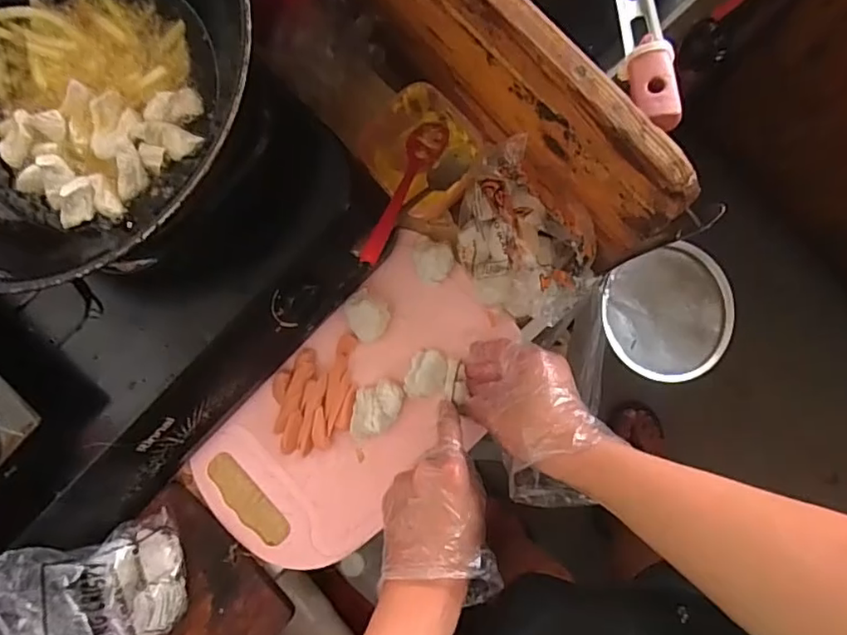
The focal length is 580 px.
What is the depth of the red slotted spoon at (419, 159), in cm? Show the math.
Edge pixels: (442, 122), (359, 261)
Actual size parallel to the image plane ≈ 14.5 cm
Apparent size = √((442 − 359)² + (261 − 122)²) = 162 px
Depth = focal length × actual size / apparent size = 580 × 14.5 / 162 = 51.9 cm
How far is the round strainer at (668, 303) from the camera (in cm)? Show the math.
Edge pixels: (679, 240), (679, 383)
Actual size parallel to the image plane ≈ 12.2 cm
Apparent size = 383 − 240 = 143 px
Depth = focal length × actual size / apparent size = 580 × 12.2 / 143 = 49.5 cm
